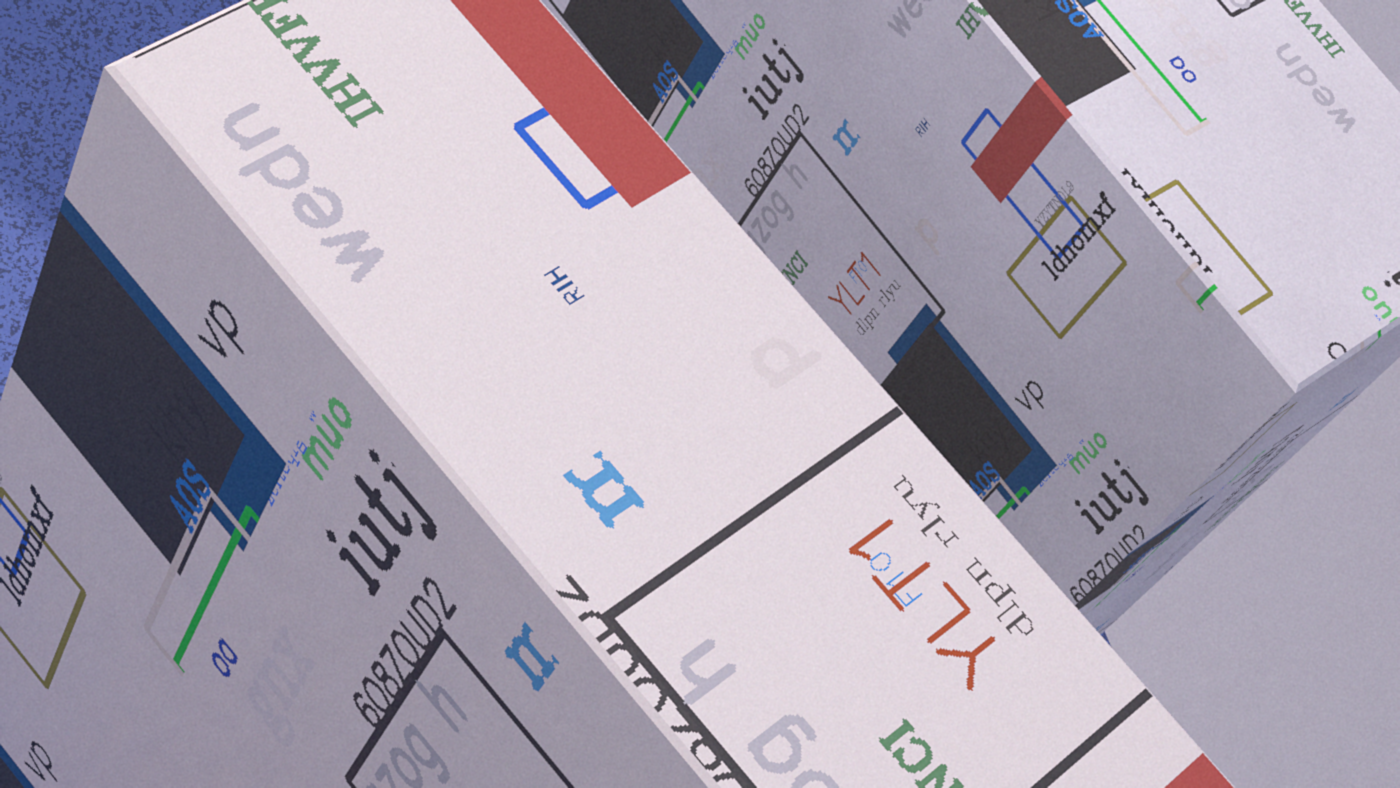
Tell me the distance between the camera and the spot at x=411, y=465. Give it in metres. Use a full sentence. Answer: From the lens, the spot at x=411, y=465 is about 0.332 m away.
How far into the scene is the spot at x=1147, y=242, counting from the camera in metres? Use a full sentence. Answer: The image puts the spot at x=1147, y=242 at a depth of 0.408 m.
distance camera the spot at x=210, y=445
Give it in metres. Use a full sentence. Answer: The camera sees the spot at x=210, y=445 at a depth of 0.365 m.
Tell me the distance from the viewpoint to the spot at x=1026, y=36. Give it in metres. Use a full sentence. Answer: The spot at x=1026, y=36 sits 0.414 m from the camera.
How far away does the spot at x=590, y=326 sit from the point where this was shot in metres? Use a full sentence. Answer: The spot at x=590, y=326 lies at roughly 0.344 m from the camera.
